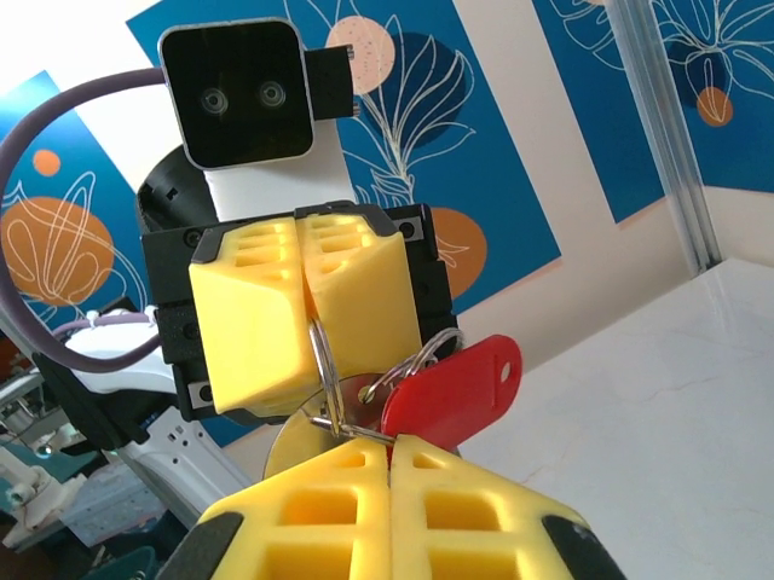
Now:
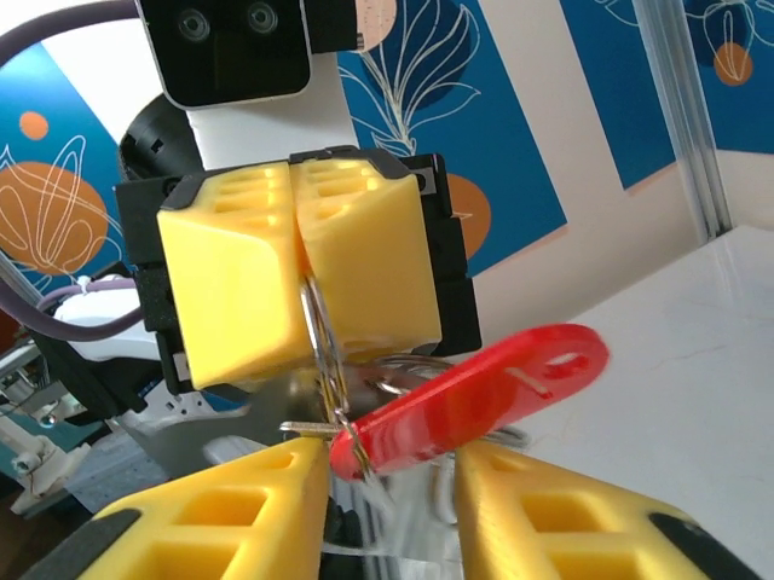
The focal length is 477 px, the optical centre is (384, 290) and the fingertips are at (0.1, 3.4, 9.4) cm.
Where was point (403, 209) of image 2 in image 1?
[391, 263]
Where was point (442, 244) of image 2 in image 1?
[429, 285]
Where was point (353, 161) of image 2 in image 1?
[350, 216]
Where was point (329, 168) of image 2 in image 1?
[329, 224]
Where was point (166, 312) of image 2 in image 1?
[183, 346]
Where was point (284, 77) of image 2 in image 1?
[290, 143]
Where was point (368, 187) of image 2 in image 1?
[362, 244]
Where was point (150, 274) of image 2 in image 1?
[169, 313]
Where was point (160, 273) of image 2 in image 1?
[176, 312]
